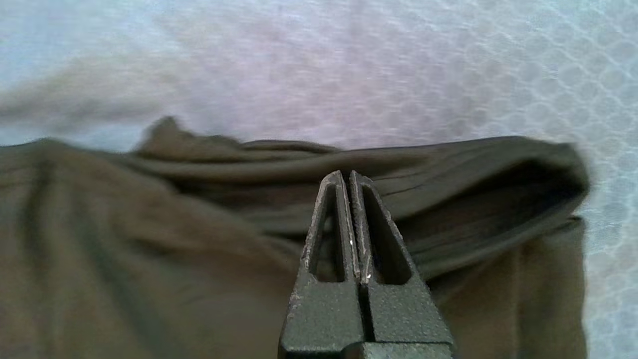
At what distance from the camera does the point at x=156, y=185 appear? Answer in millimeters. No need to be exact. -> ~125 mm
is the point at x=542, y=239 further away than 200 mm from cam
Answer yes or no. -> no
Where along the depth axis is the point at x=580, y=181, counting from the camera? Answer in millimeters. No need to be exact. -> ~115 mm
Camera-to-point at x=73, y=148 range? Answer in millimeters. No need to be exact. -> ~132 mm
